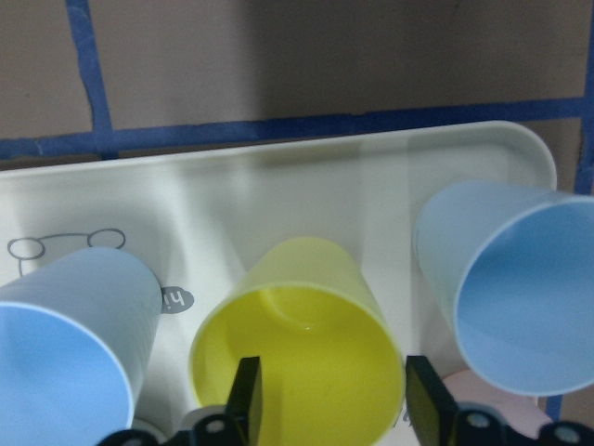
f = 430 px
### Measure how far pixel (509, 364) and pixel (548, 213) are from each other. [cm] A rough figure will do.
Approx. 7 centimetres

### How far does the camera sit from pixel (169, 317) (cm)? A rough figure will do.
Approx. 23 centimetres

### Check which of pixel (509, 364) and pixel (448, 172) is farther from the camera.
Pixel (448, 172)

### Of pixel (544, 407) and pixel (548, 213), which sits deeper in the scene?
Pixel (544, 407)

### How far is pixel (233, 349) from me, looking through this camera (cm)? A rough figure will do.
Approx. 18 centimetres

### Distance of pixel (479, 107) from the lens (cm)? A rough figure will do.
Approx. 21 centimetres

